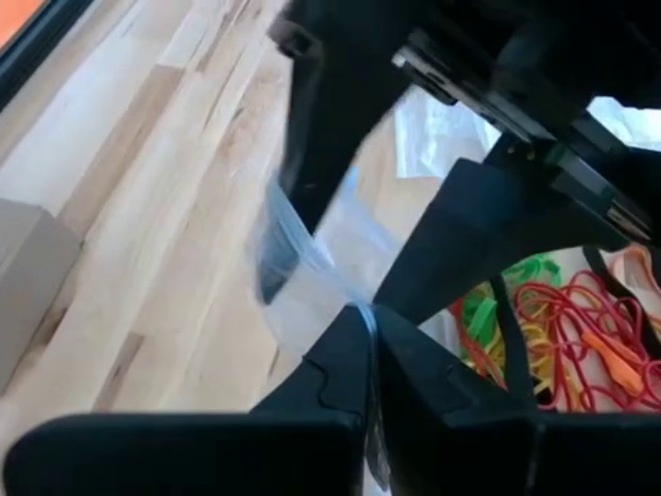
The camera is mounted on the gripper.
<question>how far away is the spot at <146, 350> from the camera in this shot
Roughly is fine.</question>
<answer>about 0.27 m</answer>
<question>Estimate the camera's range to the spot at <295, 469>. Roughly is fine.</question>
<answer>about 0.03 m</answer>
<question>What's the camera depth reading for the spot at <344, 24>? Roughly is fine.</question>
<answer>about 0.10 m</answer>
